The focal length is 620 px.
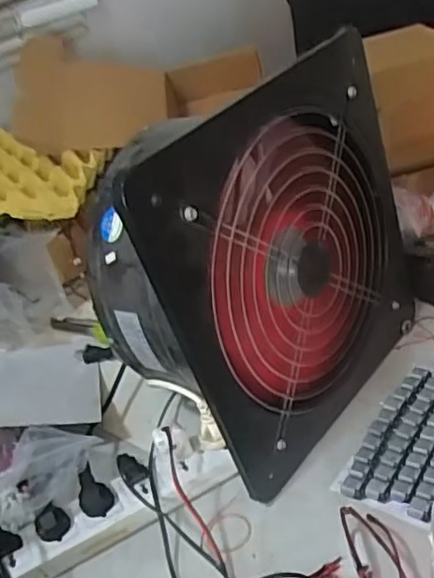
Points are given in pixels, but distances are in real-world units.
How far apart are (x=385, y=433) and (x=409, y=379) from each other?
0.087 metres

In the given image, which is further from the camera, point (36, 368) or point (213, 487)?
point (36, 368)

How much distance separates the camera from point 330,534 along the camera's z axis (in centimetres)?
56.2

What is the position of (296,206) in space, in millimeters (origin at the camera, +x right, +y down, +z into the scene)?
(75, -73, 586)

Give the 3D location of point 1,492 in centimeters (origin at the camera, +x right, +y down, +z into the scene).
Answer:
(-20.5, 19.7, 59.8)

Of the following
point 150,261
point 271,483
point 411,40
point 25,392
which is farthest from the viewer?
point 411,40

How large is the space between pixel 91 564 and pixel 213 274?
1.038 ft

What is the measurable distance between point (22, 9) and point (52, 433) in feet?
2.851

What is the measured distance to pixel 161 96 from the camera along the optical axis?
4.144 ft

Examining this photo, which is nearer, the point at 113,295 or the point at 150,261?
the point at 150,261

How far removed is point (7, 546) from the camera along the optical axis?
0.582 meters

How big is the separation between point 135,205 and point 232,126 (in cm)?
11.4

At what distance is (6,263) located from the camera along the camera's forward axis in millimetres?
1041

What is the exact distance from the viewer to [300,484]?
0.604 m

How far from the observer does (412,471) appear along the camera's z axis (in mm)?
574

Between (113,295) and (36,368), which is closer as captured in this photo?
(113,295)

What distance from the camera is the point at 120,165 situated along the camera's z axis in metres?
0.624

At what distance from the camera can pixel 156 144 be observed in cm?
63.8

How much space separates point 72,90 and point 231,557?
37.28 inches

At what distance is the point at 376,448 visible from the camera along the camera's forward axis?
2.007 ft

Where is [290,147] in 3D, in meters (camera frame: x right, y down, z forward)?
(0.067, -0.120, 0.566)

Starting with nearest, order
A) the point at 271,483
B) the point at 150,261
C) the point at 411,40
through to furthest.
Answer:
the point at 150,261
the point at 271,483
the point at 411,40

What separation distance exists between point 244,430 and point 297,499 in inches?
3.93
